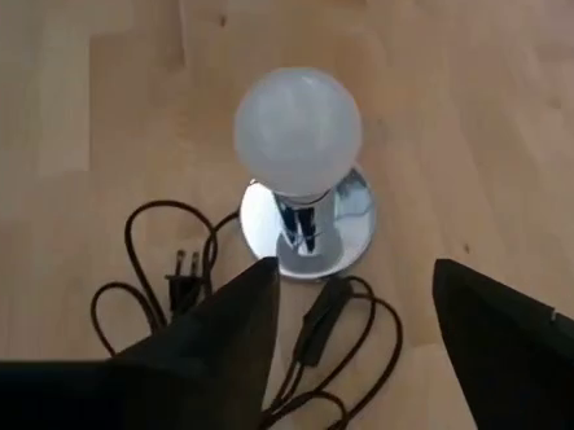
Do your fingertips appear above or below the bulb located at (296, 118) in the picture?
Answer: below
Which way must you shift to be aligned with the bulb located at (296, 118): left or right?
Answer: left
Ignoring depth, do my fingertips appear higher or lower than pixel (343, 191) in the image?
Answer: lower
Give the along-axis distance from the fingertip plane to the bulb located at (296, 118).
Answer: approximately 81 millimeters
